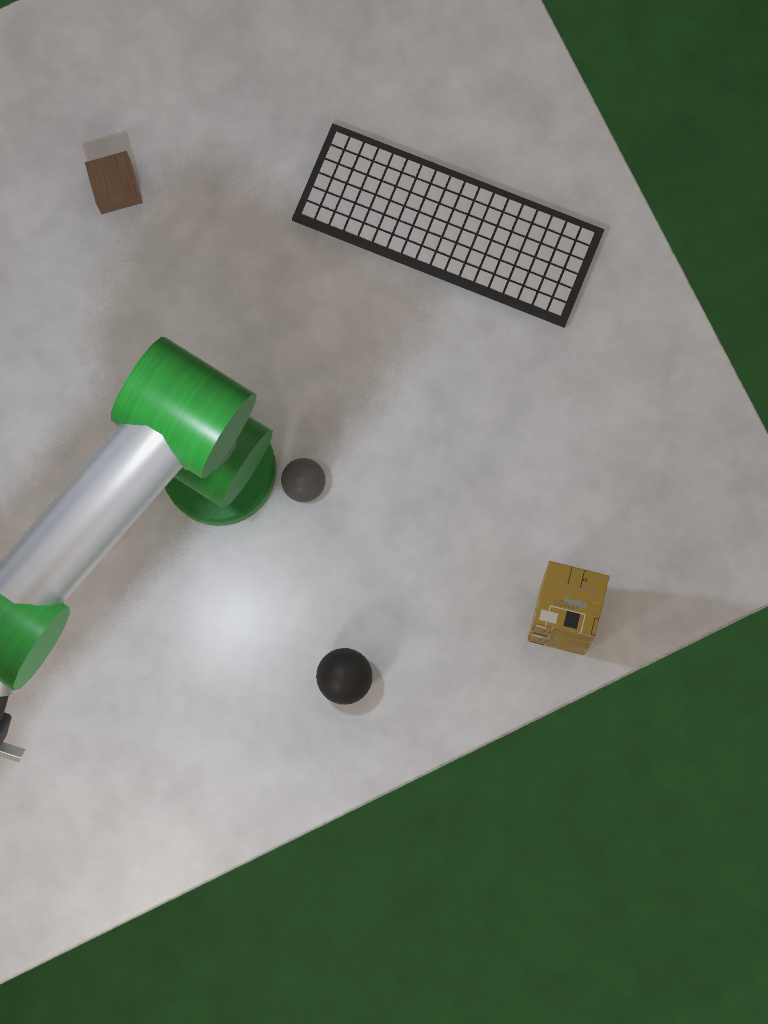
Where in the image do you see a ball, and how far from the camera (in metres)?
(344, 676), 2.971 metres

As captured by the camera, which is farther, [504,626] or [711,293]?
[711,293]

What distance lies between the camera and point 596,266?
3105mm

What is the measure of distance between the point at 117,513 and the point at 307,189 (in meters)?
0.64

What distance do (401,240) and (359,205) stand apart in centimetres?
6.8

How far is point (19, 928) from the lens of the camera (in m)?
3.00

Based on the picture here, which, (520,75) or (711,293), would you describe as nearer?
(520,75)

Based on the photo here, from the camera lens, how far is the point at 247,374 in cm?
309.4

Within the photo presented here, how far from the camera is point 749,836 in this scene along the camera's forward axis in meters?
3.86

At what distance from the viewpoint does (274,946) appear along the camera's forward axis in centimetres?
385.1

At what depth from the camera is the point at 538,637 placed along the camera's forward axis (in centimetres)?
296.7

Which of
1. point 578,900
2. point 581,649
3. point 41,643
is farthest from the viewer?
point 578,900

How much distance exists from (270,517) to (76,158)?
0.51 m

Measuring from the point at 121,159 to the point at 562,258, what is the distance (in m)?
0.55

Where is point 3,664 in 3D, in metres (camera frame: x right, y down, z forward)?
(-0.394, 0.158, 2.643)

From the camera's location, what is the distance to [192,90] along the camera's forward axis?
314.8cm

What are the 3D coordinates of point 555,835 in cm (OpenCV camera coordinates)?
(26.0, 49.1, 386.6)

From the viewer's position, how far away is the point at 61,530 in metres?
2.64

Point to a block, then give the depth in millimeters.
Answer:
[113, 182], 3079 millimeters
